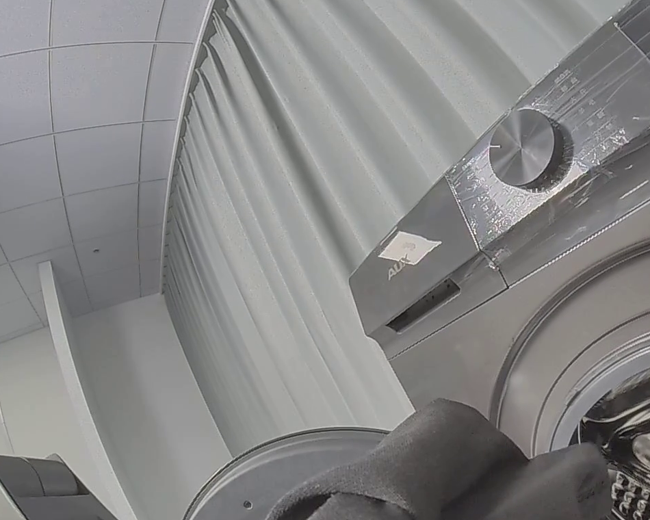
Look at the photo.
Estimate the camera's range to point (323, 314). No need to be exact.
58 inches.
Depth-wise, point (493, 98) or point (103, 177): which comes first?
Point (493, 98).
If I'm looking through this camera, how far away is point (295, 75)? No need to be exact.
56 inches.
